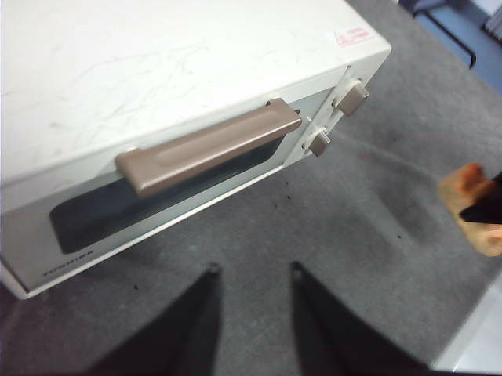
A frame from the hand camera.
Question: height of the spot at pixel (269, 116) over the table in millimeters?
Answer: 194 mm.

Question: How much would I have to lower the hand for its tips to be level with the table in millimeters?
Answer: 261 mm.

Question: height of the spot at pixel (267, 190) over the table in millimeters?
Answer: 0 mm.

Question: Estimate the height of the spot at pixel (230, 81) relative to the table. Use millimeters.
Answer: 207 mm.

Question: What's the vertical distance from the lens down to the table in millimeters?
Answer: 375 mm.

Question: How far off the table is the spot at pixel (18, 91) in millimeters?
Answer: 205 mm.

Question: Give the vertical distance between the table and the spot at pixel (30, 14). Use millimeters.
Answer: 205 mm.

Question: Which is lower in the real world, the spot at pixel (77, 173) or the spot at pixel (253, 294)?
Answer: The spot at pixel (253, 294).

